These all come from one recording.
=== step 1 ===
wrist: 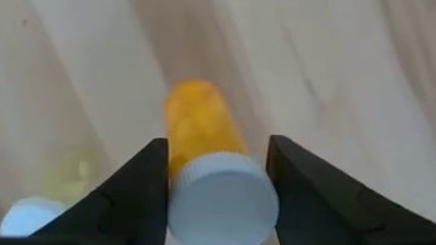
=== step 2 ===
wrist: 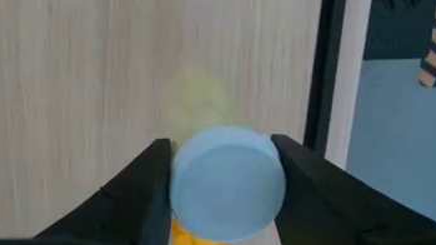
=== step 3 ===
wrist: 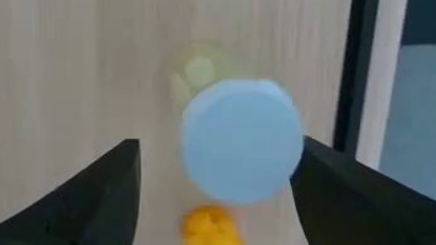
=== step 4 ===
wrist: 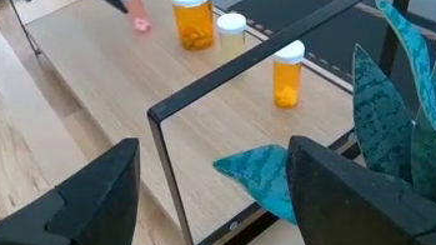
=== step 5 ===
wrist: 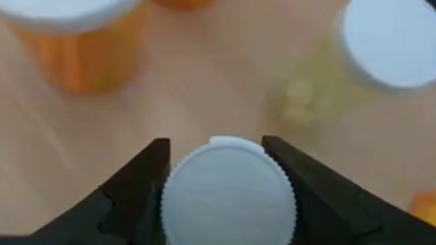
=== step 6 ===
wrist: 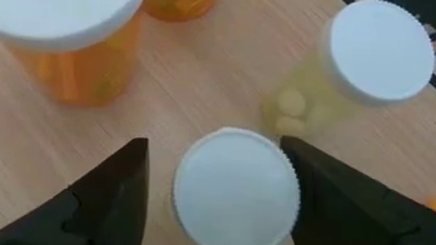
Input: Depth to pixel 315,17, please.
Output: The camera sees pixel 315,17 at a depth of 16.8 cm.
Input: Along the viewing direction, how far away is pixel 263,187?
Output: The distance from the camera to pixel 263,187 comes out to 8.3 cm.
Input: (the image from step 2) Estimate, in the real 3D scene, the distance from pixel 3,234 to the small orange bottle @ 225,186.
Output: Measured in 3D, the distance from pixel 3,234 to the small orange bottle @ 225,186 is 12.1 cm.
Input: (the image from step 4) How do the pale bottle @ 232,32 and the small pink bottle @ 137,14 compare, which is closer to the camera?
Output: Out of the pale bottle @ 232,32 and the small pink bottle @ 137,14, closest to the camera is the pale bottle.
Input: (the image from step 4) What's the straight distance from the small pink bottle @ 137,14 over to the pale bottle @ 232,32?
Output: The pale bottle @ 232,32 lies at a distance from the small pink bottle @ 137,14 of about 14.6 cm.
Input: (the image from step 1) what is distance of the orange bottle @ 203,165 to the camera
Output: The distance from the camera to the orange bottle @ 203,165 is 9.0 cm.
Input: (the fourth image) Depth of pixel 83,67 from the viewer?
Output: The distance from the camera to pixel 83,67 is 44.5 cm.
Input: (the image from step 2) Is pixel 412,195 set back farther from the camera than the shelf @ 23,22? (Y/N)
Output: Y
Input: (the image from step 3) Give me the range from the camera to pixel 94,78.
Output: The distance between the lens and pixel 94,78 is 13.2 cm.
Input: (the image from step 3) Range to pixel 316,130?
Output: The distance from the camera to pixel 316,130 is 15.5 cm.
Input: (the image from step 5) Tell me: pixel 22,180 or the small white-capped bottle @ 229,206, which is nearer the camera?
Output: Of pixel 22,180 and the small white-capped bottle @ 229,206, the camera is closer to the small white-capped bottle @ 229,206.
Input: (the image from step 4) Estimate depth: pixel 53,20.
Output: The distance from the camera to pixel 53,20 comes out to 52.0 cm.
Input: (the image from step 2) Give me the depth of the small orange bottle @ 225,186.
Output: From where the picture was taken, the small orange bottle @ 225,186 is about 8.6 cm away.
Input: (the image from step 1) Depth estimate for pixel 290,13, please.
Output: The image puts pixel 290,13 at a depth of 19.4 cm.
